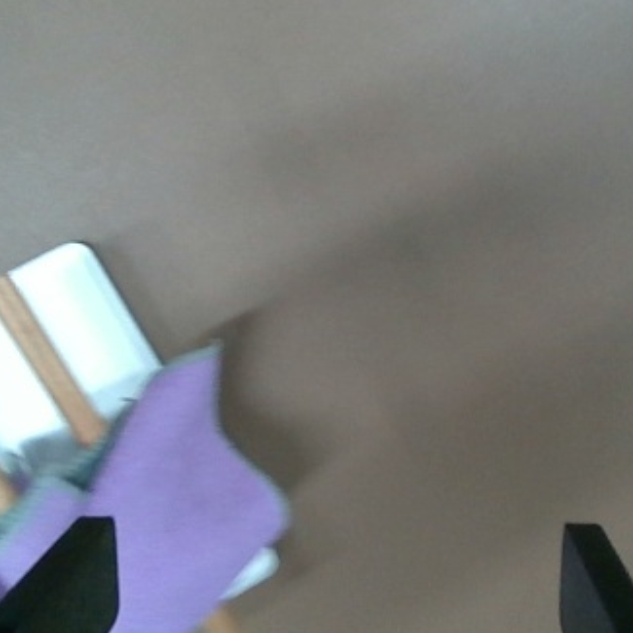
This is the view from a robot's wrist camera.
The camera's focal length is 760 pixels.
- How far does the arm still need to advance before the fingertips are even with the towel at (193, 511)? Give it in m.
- Around 0.188 metres forward.
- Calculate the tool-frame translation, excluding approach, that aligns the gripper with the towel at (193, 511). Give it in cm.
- Move 8.2 centimetres left and 6.7 centimetres down.
